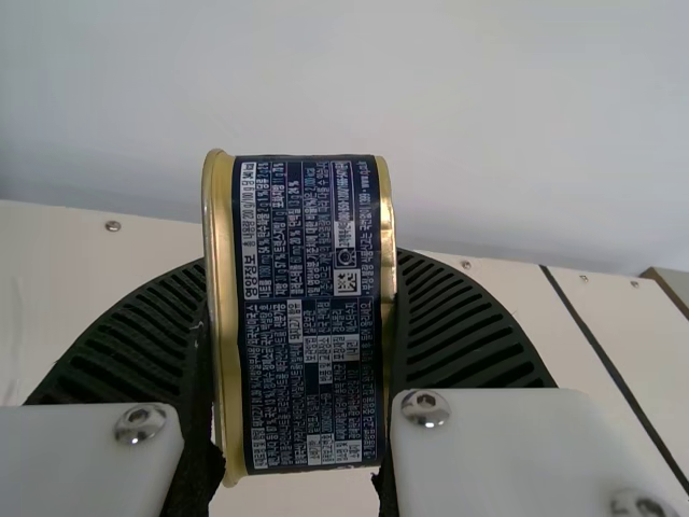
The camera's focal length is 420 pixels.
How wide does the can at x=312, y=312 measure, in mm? 44 mm.
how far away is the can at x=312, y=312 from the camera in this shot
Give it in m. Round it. 0.10 m.
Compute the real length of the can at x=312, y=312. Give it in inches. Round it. 3 in.
